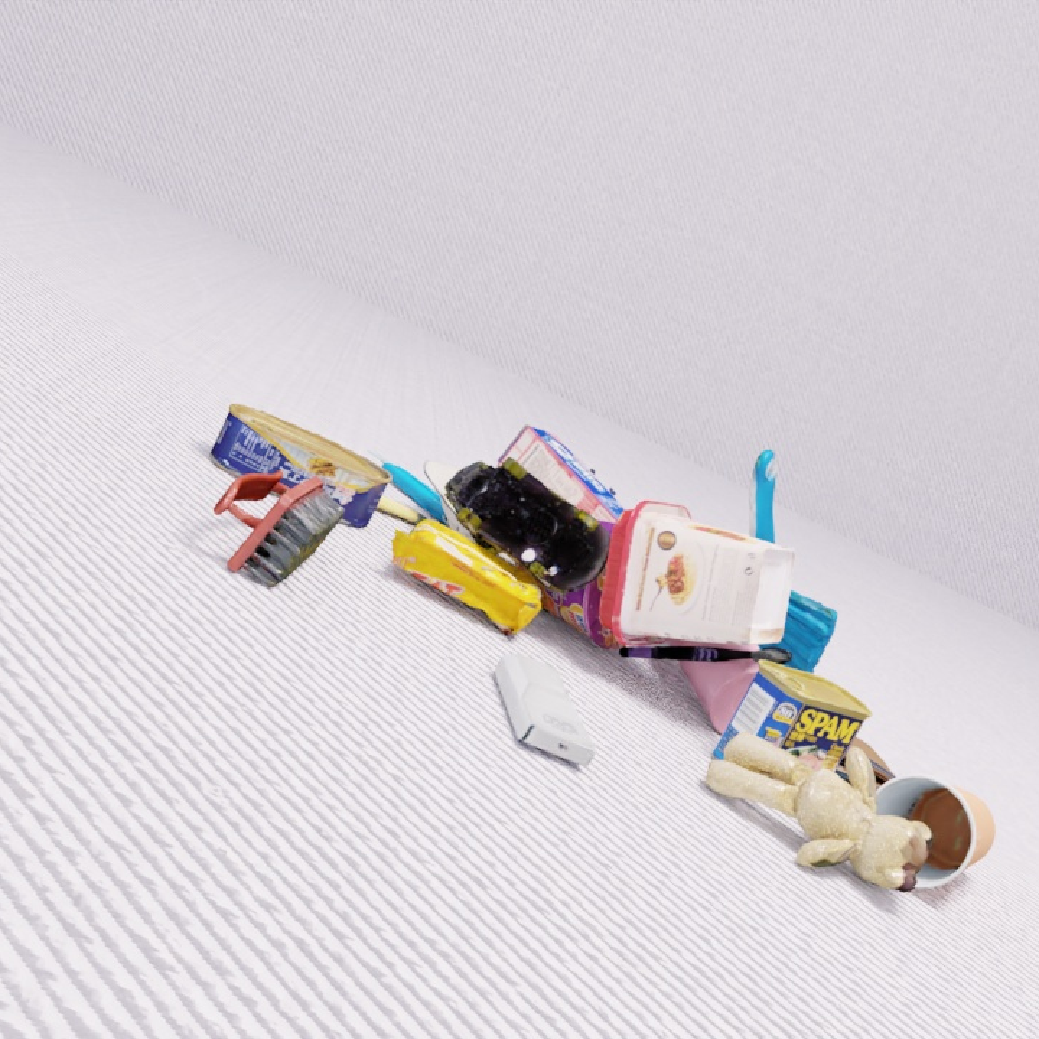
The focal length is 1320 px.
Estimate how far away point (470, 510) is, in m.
1.143
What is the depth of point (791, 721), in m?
0.969
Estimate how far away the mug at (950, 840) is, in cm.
97.4
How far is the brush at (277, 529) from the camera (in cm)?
92.9
